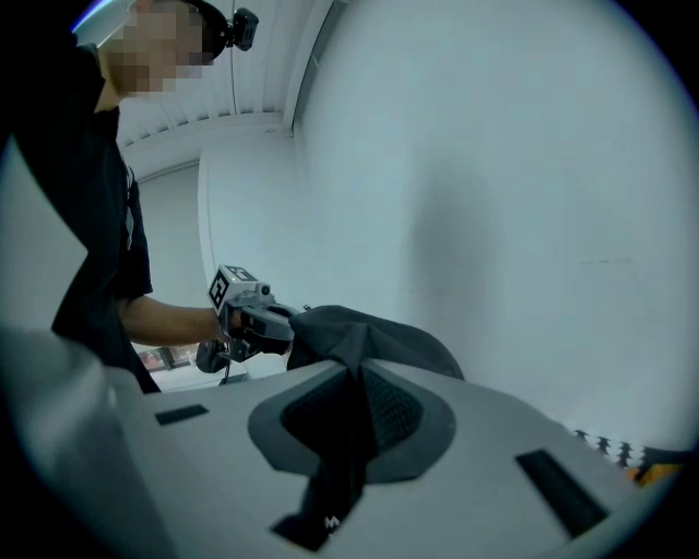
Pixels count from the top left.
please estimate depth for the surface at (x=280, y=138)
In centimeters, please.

134.8 centimeters.

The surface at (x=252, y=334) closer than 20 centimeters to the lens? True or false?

False.

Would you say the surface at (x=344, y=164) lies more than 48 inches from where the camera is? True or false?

False.

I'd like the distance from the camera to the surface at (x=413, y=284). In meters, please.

0.545 meters.

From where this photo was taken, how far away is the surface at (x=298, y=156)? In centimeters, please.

138.7 centimeters.

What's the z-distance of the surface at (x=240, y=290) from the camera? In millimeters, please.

251 millimeters.

